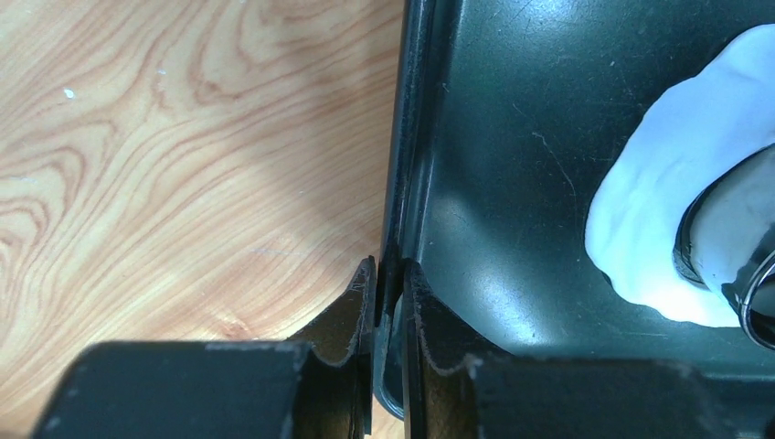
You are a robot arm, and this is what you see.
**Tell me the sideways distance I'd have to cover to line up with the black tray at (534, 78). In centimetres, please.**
right 4.6

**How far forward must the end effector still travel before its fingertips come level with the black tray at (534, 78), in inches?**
1.4

